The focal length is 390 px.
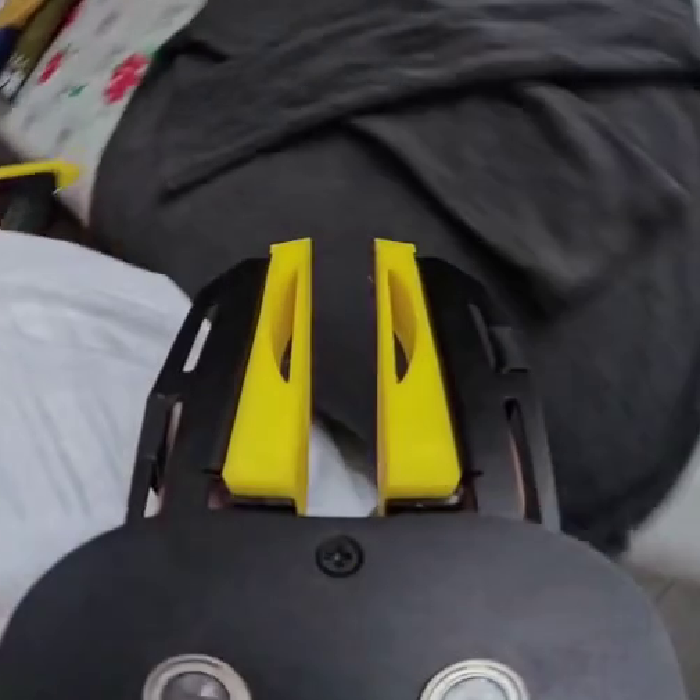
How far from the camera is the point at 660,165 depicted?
0.194m

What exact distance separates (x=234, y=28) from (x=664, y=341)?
1.598 feet

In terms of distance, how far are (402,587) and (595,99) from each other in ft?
0.995

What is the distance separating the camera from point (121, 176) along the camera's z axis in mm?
367

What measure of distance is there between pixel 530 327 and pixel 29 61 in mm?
1087

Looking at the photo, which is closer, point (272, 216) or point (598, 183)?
point (598, 183)

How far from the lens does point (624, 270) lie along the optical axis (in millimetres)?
209

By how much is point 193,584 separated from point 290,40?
0.399m

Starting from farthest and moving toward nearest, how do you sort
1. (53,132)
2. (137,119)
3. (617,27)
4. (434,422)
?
(53,132)
(137,119)
(617,27)
(434,422)

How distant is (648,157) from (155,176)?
1.446ft

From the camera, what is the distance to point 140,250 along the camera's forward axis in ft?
1.181

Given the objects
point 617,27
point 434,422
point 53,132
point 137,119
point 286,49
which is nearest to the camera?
point 434,422

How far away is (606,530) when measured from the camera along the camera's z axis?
220 millimetres

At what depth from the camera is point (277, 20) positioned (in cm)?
29.0

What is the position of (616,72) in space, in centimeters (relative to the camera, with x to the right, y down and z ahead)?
(20.1, -18.5, 19.5)

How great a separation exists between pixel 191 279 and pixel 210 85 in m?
0.209

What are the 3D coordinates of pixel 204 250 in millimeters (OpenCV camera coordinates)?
(-131, -85, 323)

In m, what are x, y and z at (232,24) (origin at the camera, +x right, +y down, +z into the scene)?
(-0.130, -0.351, 0.312)

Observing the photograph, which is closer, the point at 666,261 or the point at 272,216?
the point at 666,261

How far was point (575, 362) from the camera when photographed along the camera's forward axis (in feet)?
0.734

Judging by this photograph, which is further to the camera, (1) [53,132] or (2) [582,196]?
(1) [53,132]

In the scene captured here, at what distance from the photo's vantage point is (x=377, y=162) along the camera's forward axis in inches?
10.34

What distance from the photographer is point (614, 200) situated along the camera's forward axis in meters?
0.207
